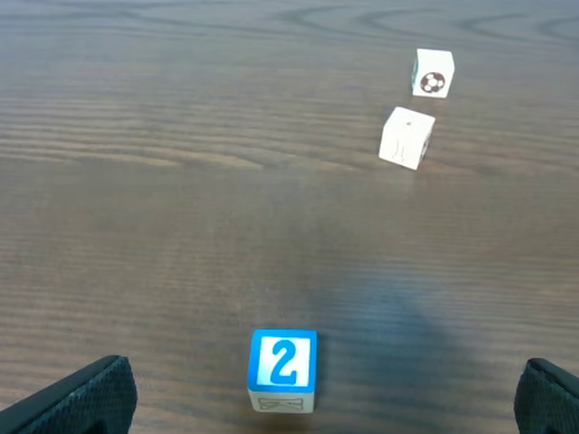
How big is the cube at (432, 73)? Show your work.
Real size ≈ 3.3 cm
Edge pixels: (413, 72), (452, 75)
Size in the image = √((452 - 413)² + (75 - 72)²) = 39 px
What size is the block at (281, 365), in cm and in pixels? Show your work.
Real size ≈ 3.9 cm
Edge pixels: (281, 329), (281, 412)
Size in the image = 412 - 329 = 83 px
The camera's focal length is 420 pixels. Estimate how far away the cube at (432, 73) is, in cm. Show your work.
Depth = focal length · real size / size in the image = 420 · 3.3 / 39 = 35.5 cm
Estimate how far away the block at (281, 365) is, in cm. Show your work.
Depth = focal length · real size / size in the image = 420 · 3.9 / 83 = 19.7 cm
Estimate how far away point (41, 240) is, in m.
0.263
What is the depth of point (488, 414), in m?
0.205
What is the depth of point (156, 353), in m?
0.219
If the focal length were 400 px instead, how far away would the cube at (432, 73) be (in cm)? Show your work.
Depth = focal length · real size / size in the image = 400 · 3.3 / 39 = 33.8 cm
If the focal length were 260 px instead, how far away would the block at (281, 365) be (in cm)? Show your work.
Depth = focal length · real size / size in the image = 260 · 3.9 / 83 = 12.2 cm
